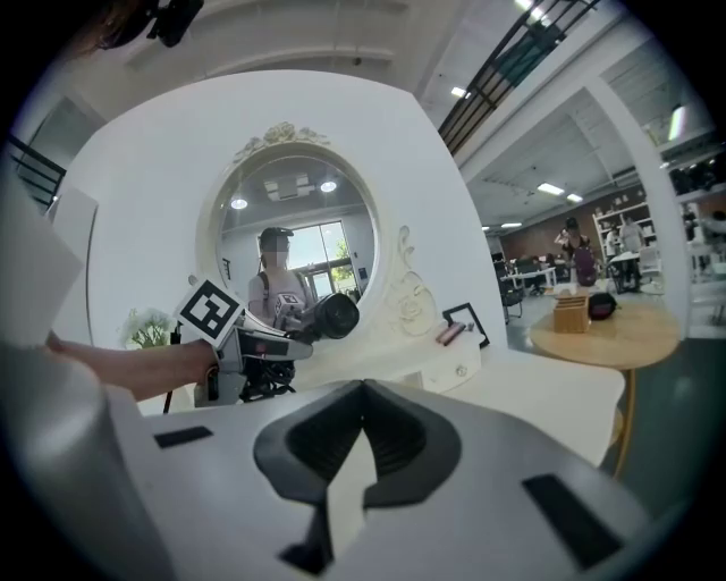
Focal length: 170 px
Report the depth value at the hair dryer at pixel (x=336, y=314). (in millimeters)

244 millimeters.

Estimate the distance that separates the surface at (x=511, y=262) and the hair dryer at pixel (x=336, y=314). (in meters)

6.269 meters.

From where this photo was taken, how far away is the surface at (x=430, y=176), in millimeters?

545 millimeters.

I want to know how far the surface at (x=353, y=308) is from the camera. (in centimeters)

25.9 centimeters.

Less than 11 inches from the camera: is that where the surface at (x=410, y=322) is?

Nope.

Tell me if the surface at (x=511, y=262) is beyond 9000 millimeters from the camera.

Nope.

